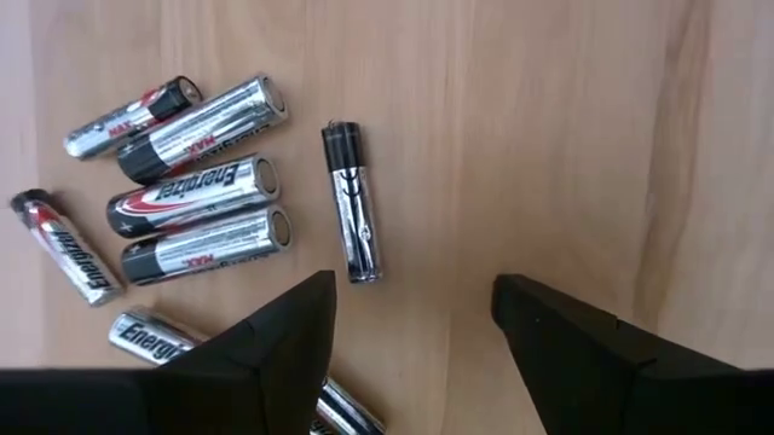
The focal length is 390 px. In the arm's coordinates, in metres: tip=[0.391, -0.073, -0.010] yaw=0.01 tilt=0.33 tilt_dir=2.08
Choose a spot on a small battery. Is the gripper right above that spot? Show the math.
Small battery: at (50, 225)
Spot straight below the gripper: (426, 289)
Offset right in the picture ≈ -0.118 m
Offset up in the picture ≈ 0.017 m
Picture right, in the arm's axes = (cos(yaw), sin(yaw)) = (cos(0.01), sin(0.01)) = (1.000, 0.010)
Picture up, in the arm's axes = (-sin(yaw), cos(yaw)) = (-0.010, 1.000)
Move = offset right × picture right + offset up × picture up = -0.118 × (1.000, 0.010) + 0.017 × (-0.010, 1.000) = (-0.118, 0.016) m
Goal = tip + move = (0.391, -0.073) + (-0.118, 0.016) = (0.273, -0.057) m
Length of the move = √((-0.118)² + 0.016²) = 0.119 m
Lined up (within 0.02 m)? 0.119 ≥ 0.02, so no
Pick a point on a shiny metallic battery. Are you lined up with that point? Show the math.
Shiny metallic battery: at (248, 235)
Spot straight below the gripper: (426, 289)
Offset right in the picture ≈ -0.046 m
Offset up in the picture ≈ 0.016 m
Picture right, in the arm's axes = (cos(yaw), sin(yaw)) = (cos(0.01), sin(0.01)) = (1.000, 0.010)
Picture up, in the arm's axes = (-sin(yaw), cos(yaw)) = (-0.010, 1.000)
Move = offset right × picture right + offset up × picture up = -0.046 × (1.000, 0.010) + 0.016 × (-0.010, 1.000) = (-0.046, 0.016) m
Goal = tip + move = (0.391, -0.073) + (-0.046, 0.016) = (0.345, -0.057) m
Length of the move = √((-0.046)² + 0.016²) = 0.049 m
Lined up (within 0.02 m)? 0.049 ≥ 0.02, so no
